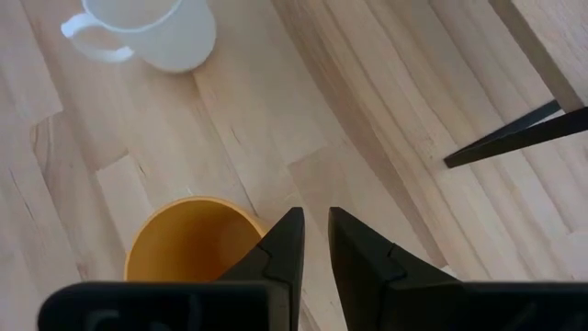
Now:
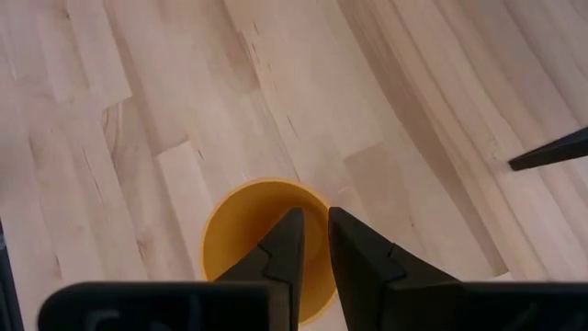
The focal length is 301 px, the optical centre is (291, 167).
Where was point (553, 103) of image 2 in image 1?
[480, 102]
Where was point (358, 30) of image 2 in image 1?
[297, 37]
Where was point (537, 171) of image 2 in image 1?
[469, 167]
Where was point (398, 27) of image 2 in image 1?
[335, 32]
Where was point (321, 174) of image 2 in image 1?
[266, 182]
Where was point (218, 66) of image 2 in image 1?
[156, 76]
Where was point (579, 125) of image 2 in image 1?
[502, 121]
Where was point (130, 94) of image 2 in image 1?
[60, 108]
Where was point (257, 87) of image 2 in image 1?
[198, 97]
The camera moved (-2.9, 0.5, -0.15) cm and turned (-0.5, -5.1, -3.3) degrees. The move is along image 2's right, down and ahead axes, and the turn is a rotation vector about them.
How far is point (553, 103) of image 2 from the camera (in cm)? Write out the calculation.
Match in image 1: (480, 102)
Lens distortion: small
Without the rotation = (480, 102) rotated by (0.5, 5.1, 3.3) degrees = (524, 108)
Parallax in x = 524 − 553 = -29 px
Pixels from centre = 524 − 291 = 233 px
Depth = (focal length × move right − pixels from centre × move ahead) ÷ parallax = (301 × (-2.9) − 233 × (-0.15)) ÷ (-29) = (-872.9 − (-34.95)) ÷ (-29) = -837.95 ÷ (-29) = 28.9 cm
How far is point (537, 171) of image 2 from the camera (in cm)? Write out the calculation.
Match in image 1: (469, 167)
Lens distortion: small
Without the rotation = (469, 167) rotated by (0.5, 5.1, 3.3) degrees = (507, 176)
Parallax in x = 507 − 537 = -30 px
Pixels from centre = 507 − 291 = 216 px
Depth = (focal length × move right − pixels from centre × move ahead) ÷ parallax = (301 × (-2.9) − 216 × (-0.15)) ÷ (-30) = (-872.9 − (-32.4)) ÷ (-30) = -840.5 ÷ (-30) = 28.0 cm
